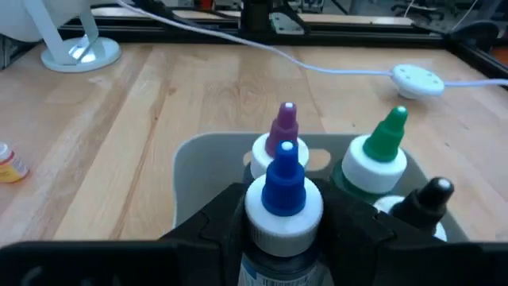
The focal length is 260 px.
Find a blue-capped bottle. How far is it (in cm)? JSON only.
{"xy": [283, 199], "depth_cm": 8.5}
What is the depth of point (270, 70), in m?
0.386
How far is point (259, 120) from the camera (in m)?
0.299
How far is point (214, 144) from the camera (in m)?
0.154
